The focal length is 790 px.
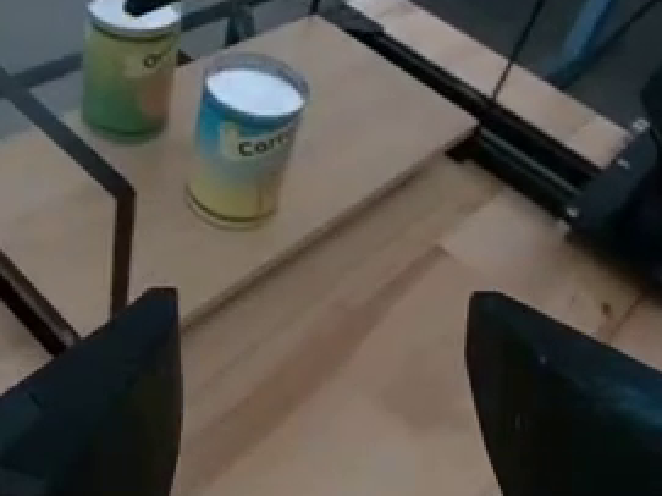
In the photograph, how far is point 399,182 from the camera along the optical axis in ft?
2.088

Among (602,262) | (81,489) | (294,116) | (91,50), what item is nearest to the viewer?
(81,489)

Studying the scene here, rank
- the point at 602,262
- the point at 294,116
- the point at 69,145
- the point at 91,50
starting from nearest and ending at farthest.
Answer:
the point at 69,145, the point at 294,116, the point at 91,50, the point at 602,262

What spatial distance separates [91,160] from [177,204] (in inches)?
7.28

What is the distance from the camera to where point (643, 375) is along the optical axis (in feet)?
0.272

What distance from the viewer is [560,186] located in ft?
2.355

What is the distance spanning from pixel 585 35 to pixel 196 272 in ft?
7.451

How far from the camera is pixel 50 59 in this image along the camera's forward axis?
2.053 m

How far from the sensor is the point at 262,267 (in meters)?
0.529

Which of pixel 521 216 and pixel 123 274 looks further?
pixel 521 216

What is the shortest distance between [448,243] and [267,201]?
18.1cm

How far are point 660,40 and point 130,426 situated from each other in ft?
10.265

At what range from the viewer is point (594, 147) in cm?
78.0

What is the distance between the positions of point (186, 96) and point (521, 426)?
1.856 ft

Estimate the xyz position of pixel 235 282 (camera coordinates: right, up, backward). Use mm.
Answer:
(-62, -22, -510)

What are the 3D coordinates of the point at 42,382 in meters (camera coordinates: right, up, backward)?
(-0.028, -0.013, -0.074)

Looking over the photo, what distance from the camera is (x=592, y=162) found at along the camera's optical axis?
2.440 ft

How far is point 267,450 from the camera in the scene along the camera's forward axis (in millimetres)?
482

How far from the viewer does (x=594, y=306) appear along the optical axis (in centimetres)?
64.3

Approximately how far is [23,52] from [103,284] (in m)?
1.808

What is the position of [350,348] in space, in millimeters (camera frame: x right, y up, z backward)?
(12, -68, -553)

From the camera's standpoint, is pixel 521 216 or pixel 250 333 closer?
pixel 250 333
